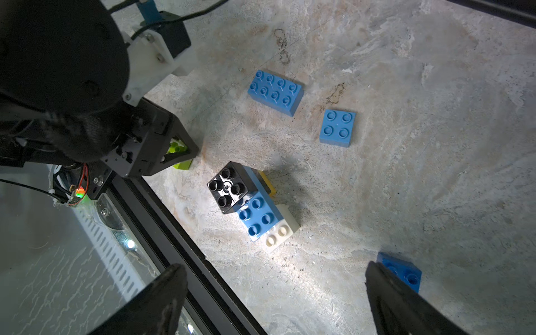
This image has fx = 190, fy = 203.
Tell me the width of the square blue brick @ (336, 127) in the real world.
31 mm.

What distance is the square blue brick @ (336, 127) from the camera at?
200 mm.

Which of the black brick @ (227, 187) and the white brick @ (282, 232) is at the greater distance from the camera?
The white brick.

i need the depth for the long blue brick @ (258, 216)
173 mm.

